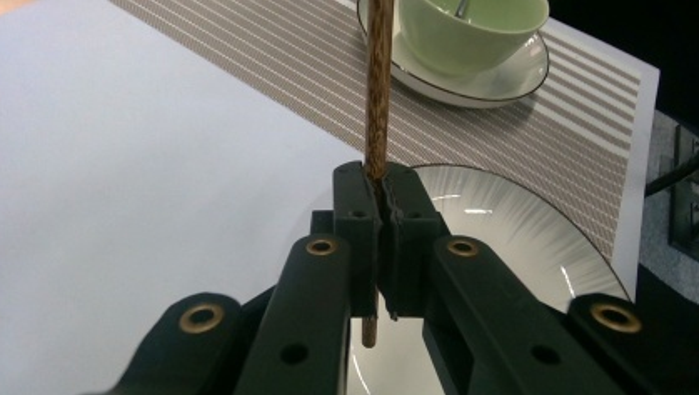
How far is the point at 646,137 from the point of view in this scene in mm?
346

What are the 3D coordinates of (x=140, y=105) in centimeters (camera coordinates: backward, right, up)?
(-25.4, -14.8, 6.5)

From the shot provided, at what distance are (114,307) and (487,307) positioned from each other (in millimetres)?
197

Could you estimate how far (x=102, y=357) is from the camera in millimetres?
175

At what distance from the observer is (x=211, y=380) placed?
0.164 ft

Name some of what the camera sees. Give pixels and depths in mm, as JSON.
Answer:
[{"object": "chopstick", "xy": [376, 90], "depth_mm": 92}]

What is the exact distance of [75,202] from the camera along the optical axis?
211 millimetres

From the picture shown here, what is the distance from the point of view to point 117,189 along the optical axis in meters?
0.220

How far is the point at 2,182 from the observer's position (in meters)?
0.209

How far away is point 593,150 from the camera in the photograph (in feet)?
1.049

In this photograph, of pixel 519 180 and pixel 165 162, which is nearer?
pixel 165 162

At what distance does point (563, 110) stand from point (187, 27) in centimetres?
34.6

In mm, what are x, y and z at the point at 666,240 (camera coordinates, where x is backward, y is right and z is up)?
(-1245, 1097, -150)

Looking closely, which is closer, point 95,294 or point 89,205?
point 95,294

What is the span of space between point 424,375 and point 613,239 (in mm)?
194

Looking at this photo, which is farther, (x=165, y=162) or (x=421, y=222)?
(x=165, y=162)

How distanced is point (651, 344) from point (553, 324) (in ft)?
0.048

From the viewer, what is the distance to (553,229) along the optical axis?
22.5 centimetres
